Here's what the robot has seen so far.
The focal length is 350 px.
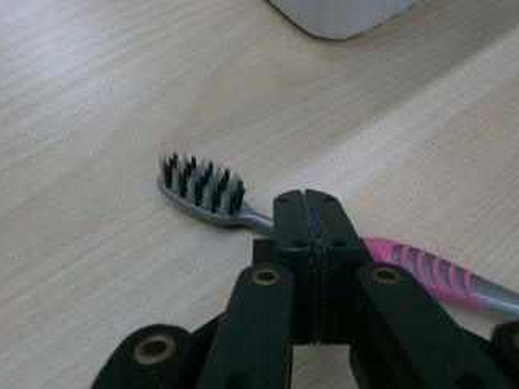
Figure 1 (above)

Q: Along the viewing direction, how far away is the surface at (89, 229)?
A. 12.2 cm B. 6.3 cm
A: A
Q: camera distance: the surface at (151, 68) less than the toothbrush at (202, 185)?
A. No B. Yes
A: A
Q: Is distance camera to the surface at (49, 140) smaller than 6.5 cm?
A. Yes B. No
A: B
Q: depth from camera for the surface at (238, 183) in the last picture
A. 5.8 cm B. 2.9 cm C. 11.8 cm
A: C
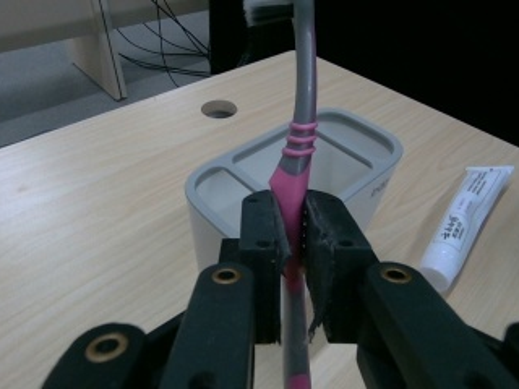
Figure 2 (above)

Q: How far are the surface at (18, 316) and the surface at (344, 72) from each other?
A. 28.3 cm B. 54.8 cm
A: B
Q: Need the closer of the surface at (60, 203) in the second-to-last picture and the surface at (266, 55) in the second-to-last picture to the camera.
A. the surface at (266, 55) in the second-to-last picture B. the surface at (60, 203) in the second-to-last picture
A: B
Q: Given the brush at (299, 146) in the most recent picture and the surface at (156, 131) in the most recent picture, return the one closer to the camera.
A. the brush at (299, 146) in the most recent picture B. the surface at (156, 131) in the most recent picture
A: A
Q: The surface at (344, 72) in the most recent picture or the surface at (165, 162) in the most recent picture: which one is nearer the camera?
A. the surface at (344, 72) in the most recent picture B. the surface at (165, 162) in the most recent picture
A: B
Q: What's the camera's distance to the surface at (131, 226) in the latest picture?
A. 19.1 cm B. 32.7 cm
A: B
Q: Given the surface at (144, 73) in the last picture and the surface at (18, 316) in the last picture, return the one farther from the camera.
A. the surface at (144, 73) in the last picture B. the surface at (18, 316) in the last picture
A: A
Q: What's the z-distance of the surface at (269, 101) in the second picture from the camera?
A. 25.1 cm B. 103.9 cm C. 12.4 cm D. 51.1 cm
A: D
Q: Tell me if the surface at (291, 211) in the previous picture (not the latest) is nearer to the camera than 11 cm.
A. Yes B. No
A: A
